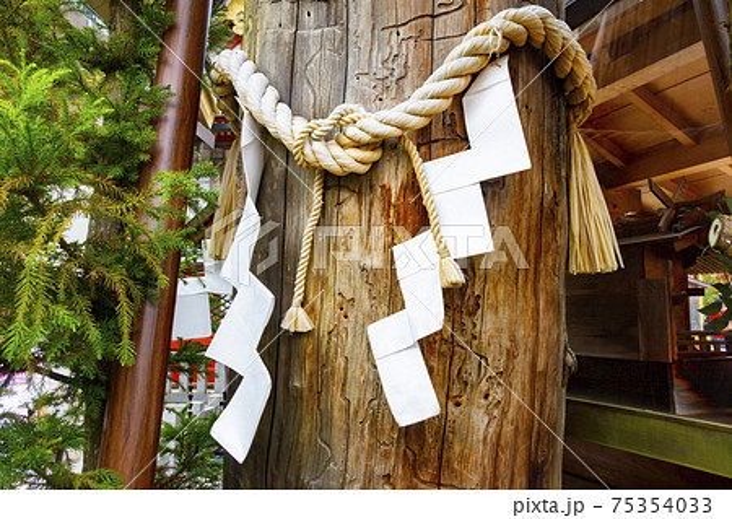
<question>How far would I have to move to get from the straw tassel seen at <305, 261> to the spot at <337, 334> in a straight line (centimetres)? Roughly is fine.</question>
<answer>14 cm</answer>
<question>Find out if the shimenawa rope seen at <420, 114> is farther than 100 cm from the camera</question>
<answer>no</answer>
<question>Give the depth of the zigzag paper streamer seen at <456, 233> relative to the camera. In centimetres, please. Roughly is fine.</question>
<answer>83 cm</answer>
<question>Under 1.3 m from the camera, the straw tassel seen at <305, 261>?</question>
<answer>yes</answer>
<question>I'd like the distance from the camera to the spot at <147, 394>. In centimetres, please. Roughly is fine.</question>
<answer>87 cm</answer>
